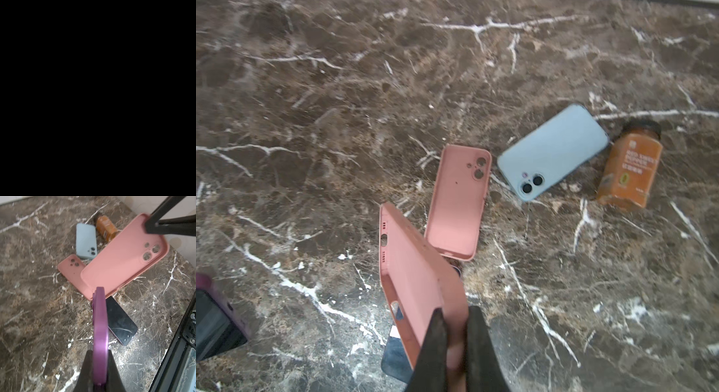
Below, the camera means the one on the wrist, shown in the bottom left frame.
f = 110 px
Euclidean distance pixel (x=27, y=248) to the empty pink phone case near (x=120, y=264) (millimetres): 311
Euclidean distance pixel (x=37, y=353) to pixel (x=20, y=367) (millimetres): 38
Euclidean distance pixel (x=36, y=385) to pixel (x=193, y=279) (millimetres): 646
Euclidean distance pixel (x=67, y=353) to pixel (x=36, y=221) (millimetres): 423
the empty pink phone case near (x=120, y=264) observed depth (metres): 0.198
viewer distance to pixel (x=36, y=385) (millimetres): 232
